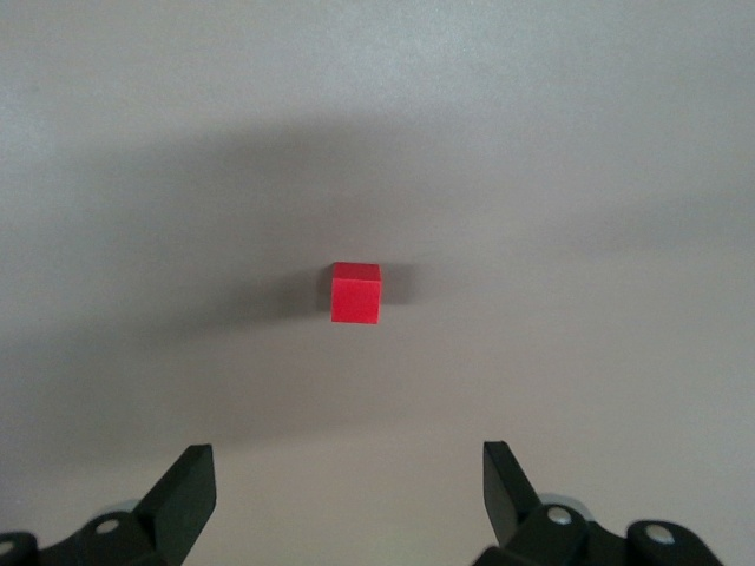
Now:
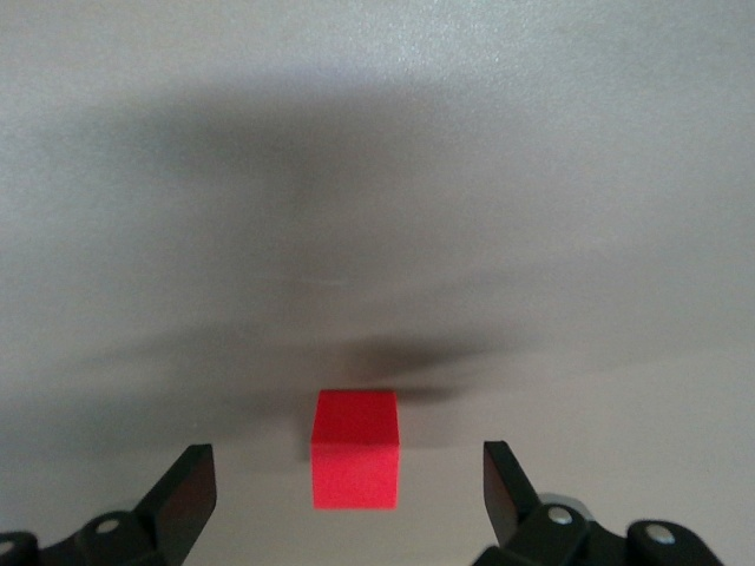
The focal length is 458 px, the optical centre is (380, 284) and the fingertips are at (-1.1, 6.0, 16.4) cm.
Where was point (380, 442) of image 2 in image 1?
[371, 279]
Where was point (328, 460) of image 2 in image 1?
[341, 289]
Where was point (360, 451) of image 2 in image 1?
[359, 283]
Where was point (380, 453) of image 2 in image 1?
[370, 285]
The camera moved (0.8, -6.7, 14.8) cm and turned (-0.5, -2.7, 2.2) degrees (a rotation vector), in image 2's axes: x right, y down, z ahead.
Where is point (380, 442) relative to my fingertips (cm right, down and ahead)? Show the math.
Match in image 1: (371, 279)
Lens distortion: small
Corrected for the turn = (371, 279) rotated by (0.5, 2.7, -2.2) degrees = (392, 275)
Disparity in y = 275 - 442 = -167 px
Pixels from centre = 275 - 284 = -9 px
Depth = (focal length * move down - pixels from centre * move ahead) / disparity = (458 * (-6.7) - (-9) * 14.8) / (-167) = (-3068.6 - (-133.2)) / (-167) = -2935.4 / (-167) = 17.6 cm
Right of the camera = (x - centre x) * depth / focal length = (380 - 380) * 17.6 / 458 = 0.0 cm
Down from the camera = (y - centre y) * depth / focal length = (442 - 284) * 17.6 / 458 = 6.1 cm
Offset = (right, down, depth) - fingertips = (0.0, 6.1, 17.6) - (-1.1, 6.0, 16.4) = (1.1, 0.1, 1.2) cm
Would the fingertips close on that exact spot? maybe
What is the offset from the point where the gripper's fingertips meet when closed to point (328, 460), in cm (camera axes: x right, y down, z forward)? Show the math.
Match in image 1: (341, 289)
Lens distortion: small
Corrected for the turn = (341, 289) rotated by (0.5, 2.7, -2.2) degrees = (363, 286)
Disparity in y = 286 - 460 = -174 px
Pixels from centre = 286 - 284 = 2 px
Depth = (focal length * move down - pixels from centre * move ahead) / disparity = (458 * (-6.7) - 2 * 14.8) / (-174) = (-3068.6 - 29.6) / (-174) = -3098.2 / (-174) = 17.8 cm
Right of the camera = (x - centre x) * depth / focal length = (328 - 380) * 17.8 / 458 = -2.0 cm
Down from the camera = (y - centre y) * depth / focal length = (460 - 284) * 17.8 / 458 = 6.8 cm
Offset = (right, down, depth) - fingertips = (-2.0, 6.8, 17.8) - (-1.1, 6.0, 16.4) = (-0.9, 0.8, 1.4) cm
Would the fingertips close on that exact spot? maybe
